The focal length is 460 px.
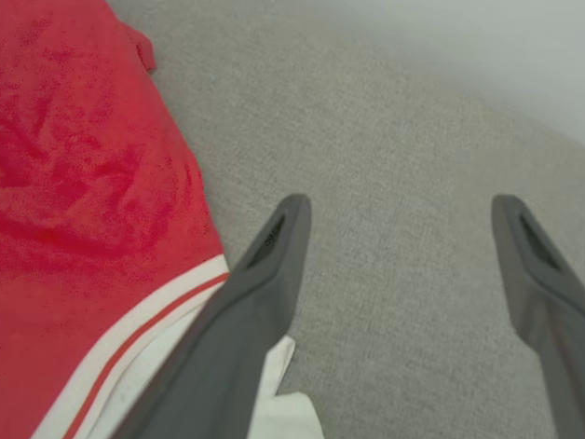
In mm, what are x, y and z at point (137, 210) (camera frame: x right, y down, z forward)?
(-78, -6, 256)

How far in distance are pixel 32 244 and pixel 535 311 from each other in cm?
23.3

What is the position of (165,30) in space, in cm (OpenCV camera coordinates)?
(-8.6, -13.1, 32.9)

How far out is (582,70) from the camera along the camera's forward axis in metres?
0.456

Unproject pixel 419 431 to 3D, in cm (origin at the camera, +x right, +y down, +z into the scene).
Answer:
(6.4, 10.8, 23.1)

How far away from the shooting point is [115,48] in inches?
10.51

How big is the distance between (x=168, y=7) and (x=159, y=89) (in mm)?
84

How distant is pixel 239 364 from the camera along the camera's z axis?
3.00 inches

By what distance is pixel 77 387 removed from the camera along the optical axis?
0.221 metres

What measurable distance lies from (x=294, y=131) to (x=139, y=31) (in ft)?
0.411

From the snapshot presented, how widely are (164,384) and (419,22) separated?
539mm

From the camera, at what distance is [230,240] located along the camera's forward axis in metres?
0.259

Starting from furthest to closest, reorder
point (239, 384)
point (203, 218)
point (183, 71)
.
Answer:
1. point (183, 71)
2. point (203, 218)
3. point (239, 384)

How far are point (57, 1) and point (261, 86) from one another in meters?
0.120

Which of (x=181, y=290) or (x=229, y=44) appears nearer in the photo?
(x=181, y=290)

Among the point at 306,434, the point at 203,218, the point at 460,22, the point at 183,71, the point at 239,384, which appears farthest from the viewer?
the point at 460,22

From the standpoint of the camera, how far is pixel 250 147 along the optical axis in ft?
0.952

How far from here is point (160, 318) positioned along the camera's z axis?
23.3 centimetres

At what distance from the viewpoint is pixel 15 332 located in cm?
22.7

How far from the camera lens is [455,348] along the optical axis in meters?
0.253

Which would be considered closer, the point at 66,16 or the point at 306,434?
the point at 306,434

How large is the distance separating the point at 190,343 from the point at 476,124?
1.098 ft

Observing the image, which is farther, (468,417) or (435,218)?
(435,218)
